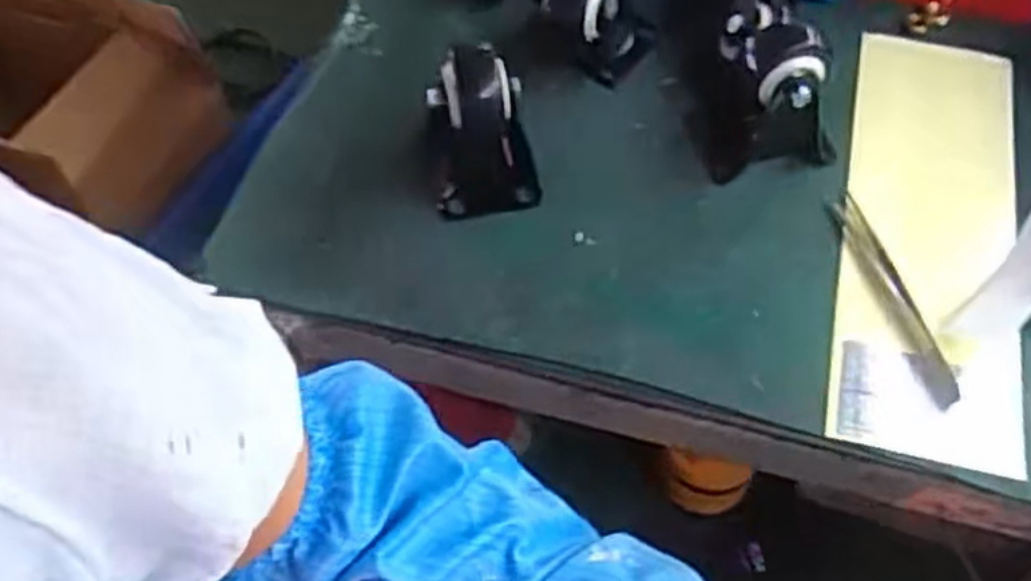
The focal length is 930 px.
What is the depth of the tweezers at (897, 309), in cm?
44.8
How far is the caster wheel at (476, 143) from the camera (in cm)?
45.2
